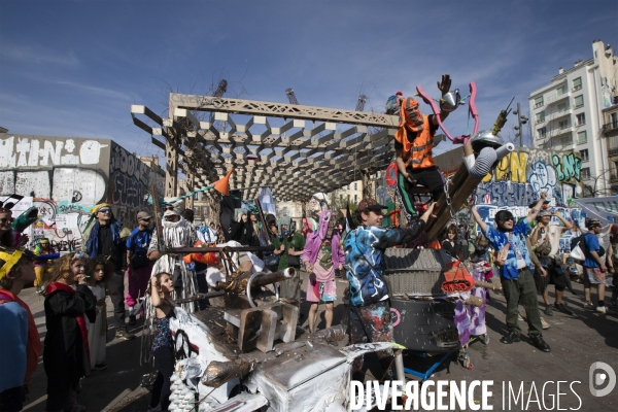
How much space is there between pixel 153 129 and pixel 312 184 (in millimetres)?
9121

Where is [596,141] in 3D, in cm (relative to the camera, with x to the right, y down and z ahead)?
(3443, -770, 3906)

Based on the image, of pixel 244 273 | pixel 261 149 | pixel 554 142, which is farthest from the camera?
pixel 554 142

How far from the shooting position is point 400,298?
3.40m

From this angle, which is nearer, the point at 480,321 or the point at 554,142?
the point at 480,321

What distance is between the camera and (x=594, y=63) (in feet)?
134

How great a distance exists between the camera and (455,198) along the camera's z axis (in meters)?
3.10

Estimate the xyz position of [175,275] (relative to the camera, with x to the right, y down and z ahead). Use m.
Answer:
(-1.70, 0.88, 4.16)

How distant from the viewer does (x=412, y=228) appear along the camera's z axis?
294cm

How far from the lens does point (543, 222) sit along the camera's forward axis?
18.7ft

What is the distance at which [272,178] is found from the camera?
14070mm

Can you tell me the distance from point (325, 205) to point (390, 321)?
2.75 meters

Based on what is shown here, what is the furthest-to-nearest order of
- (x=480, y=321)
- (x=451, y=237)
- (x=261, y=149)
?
(x=261, y=149)
(x=451, y=237)
(x=480, y=321)

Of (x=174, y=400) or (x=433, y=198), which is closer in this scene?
(x=174, y=400)

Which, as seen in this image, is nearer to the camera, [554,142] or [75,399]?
[75,399]

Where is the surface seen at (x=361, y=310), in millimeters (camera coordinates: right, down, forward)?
(487, 979, 3059)

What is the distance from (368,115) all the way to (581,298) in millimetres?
6349

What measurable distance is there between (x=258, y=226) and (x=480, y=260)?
15.9ft

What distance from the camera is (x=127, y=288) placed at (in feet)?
18.1

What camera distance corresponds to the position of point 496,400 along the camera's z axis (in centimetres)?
317

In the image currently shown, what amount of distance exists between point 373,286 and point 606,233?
30.5 feet

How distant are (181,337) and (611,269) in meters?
7.75

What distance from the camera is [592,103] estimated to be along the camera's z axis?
4084 centimetres
